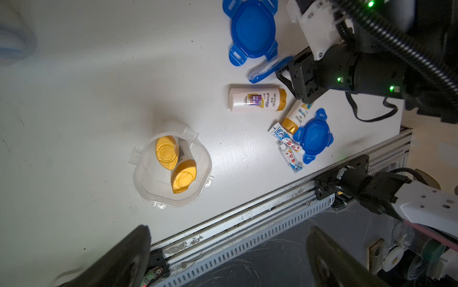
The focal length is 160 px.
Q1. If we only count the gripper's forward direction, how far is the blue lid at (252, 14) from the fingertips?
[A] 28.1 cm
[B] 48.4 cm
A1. A

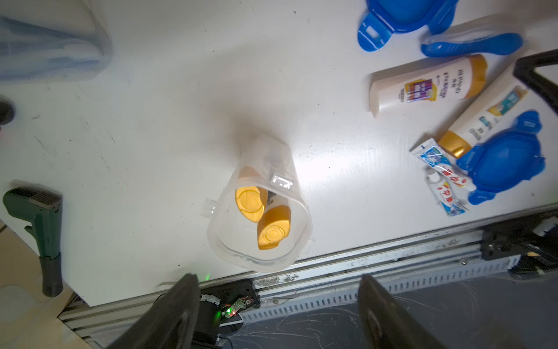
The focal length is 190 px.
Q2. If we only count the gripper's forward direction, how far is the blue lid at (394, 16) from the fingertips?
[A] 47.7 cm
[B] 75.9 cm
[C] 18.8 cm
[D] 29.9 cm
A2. C

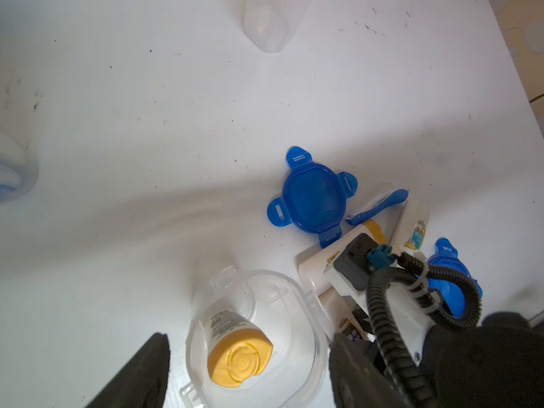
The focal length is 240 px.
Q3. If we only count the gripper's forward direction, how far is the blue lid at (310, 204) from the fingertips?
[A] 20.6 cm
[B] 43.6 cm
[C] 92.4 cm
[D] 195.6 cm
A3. A

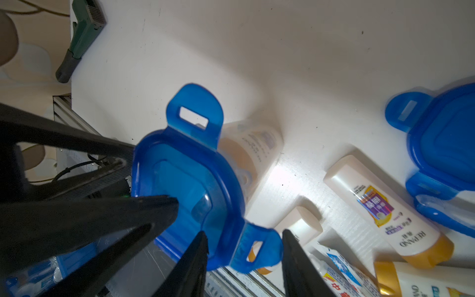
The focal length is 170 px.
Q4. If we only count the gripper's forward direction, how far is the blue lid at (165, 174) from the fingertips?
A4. 1.9 cm.

